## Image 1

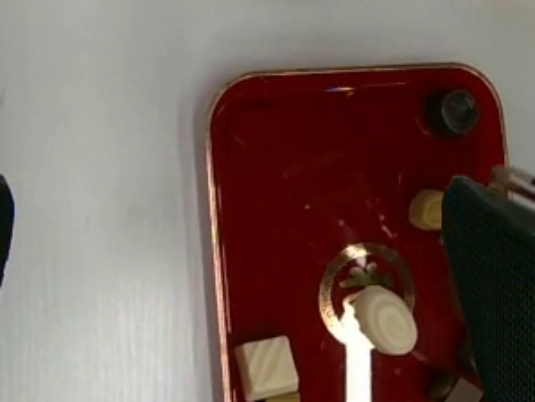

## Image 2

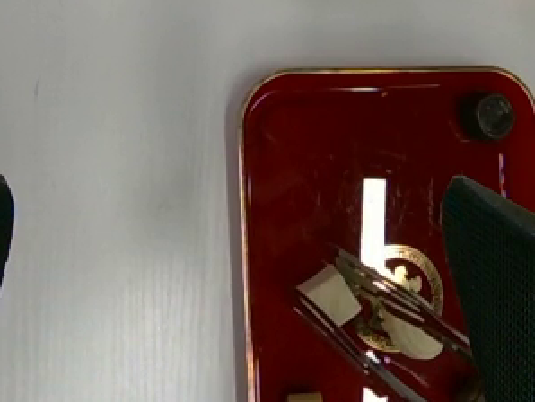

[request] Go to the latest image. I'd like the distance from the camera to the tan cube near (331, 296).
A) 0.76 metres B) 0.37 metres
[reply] B
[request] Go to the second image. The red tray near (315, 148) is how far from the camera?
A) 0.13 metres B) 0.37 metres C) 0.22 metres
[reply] B
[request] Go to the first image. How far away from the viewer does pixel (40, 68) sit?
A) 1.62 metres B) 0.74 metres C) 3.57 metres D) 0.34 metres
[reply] D
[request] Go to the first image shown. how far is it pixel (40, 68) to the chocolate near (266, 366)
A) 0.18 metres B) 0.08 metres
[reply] A
